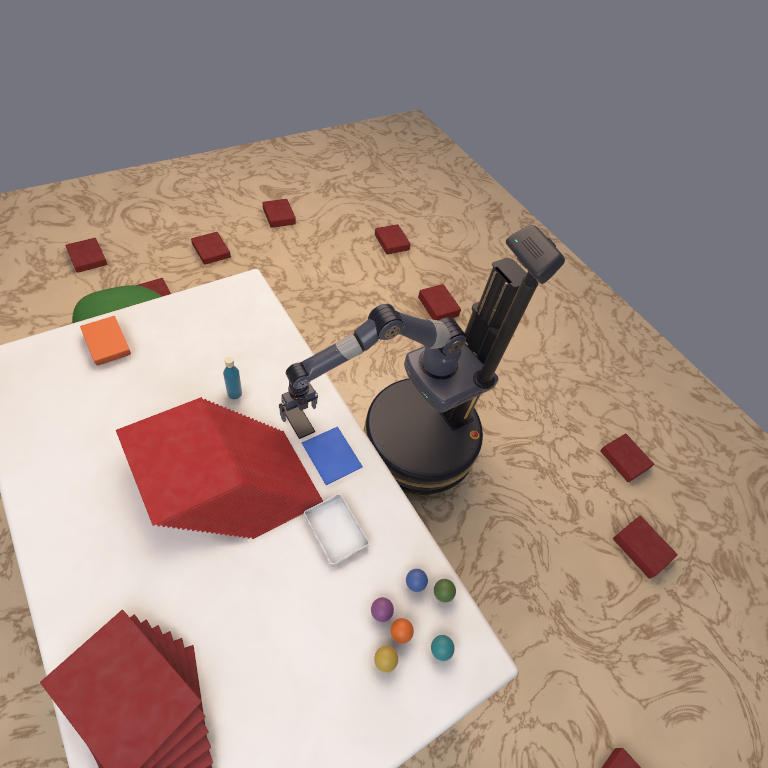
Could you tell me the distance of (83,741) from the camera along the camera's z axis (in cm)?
138.1

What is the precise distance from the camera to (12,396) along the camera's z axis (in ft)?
6.277

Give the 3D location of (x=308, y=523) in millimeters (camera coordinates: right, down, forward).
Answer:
(-249, 460, 1774)

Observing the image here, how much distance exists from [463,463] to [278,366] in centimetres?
100.1

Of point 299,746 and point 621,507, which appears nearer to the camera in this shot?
point 299,746

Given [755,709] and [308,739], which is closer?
[308,739]

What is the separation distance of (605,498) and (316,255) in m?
2.315

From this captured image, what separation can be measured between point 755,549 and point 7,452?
3.367 meters

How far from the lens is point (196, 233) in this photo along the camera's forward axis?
3585mm

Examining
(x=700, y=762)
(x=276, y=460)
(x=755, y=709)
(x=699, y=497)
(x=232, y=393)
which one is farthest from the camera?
(x=699, y=497)

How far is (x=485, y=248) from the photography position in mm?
3875

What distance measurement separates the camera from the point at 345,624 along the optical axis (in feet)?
5.317

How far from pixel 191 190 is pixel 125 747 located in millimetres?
3459

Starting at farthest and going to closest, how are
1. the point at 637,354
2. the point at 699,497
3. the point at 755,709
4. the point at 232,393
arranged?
the point at 637,354, the point at 699,497, the point at 755,709, the point at 232,393

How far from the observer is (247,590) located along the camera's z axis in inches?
64.59

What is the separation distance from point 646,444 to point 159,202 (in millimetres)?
3496

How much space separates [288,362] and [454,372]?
0.667m

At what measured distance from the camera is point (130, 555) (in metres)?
1.656

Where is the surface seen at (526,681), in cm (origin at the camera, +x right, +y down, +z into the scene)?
(60.2, 125.7, 227.5)

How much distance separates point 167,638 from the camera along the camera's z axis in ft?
4.972

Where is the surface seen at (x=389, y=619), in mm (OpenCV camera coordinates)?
(16, 705, 1612)

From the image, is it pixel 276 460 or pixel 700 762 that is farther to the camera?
pixel 700 762

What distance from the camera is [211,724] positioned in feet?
4.712
